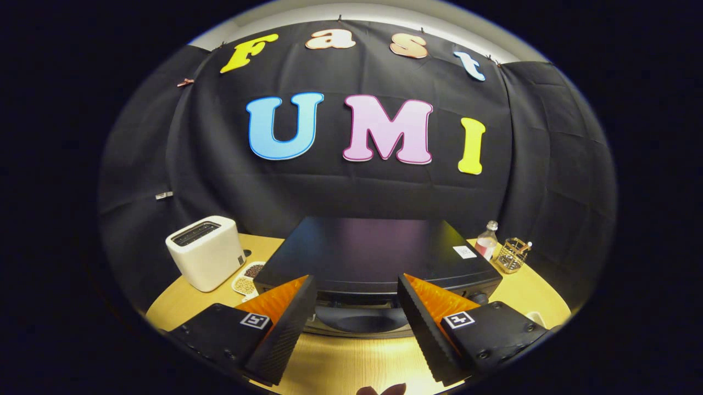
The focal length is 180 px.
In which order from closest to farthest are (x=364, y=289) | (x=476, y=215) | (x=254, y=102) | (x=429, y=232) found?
(x=364, y=289) → (x=429, y=232) → (x=254, y=102) → (x=476, y=215)

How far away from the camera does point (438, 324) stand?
6.5cm

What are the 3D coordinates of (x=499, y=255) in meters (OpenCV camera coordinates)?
(0.486, 0.200, 0.442)

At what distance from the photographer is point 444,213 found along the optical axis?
0.754m

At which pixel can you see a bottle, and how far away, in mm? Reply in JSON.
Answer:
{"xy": [487, 240], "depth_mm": 372}

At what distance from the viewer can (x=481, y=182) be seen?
0.726 m

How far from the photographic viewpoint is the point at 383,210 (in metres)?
0.730

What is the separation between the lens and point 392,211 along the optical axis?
733mm

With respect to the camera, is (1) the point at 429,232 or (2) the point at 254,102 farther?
(2) the point at 254,102

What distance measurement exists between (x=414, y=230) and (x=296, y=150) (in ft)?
1.784

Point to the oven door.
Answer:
(360, 319)

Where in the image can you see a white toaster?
(206, 253)

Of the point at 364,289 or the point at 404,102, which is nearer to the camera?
the point at 364,289

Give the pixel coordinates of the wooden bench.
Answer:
(352,364)

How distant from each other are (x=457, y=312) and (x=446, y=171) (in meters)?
0.743

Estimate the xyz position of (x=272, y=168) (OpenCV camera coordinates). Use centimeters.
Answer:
(-33.2, -16.6, 64.4)

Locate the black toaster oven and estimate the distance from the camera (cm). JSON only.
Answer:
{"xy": [374, 254], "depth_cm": 24.4}

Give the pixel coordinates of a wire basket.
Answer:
[512,254]

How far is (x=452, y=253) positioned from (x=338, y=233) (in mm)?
193

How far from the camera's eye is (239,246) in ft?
1.364

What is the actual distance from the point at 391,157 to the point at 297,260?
573mm

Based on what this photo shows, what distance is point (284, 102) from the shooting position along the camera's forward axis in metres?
0.559

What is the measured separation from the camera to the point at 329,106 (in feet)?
1.915
